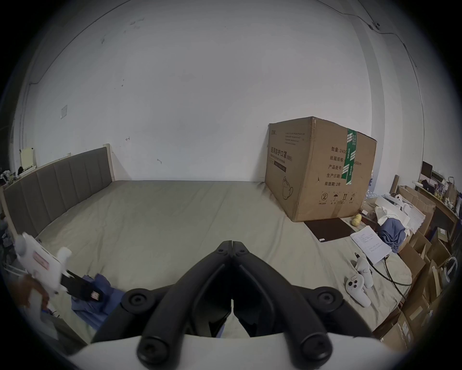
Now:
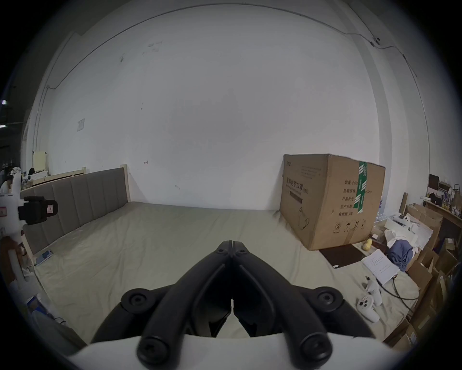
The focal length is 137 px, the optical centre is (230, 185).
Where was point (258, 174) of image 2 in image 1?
[242, 144]
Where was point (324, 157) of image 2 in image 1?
[308, 120]
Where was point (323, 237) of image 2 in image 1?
[308, 207]
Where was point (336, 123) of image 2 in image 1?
[325, 96]
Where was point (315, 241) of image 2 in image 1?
[299, 212]
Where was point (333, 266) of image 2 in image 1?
[318, 239]
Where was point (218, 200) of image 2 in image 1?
[201, 171]
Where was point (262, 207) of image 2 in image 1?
[247, 178]
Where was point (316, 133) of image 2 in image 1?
[304, 104]
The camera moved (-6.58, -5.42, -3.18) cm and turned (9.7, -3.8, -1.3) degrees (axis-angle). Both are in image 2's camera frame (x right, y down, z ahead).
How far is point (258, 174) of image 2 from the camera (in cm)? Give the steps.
In image 1: (242, 144)
Lens distortion: small
Corrected for the turn = (242, 144) rotated by (-9.7, 3.8, 1.3) degrees = (251, 168)
Parallax in x = 251 − 258 = -7 px, too small to triangulate
Depth by eye ≈ 114.4 cm
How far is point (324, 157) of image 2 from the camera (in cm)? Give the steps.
In image 1: (308, 120)
Lens distortion: too large to triangulate
Depth by eye ≈ 53.0 cm
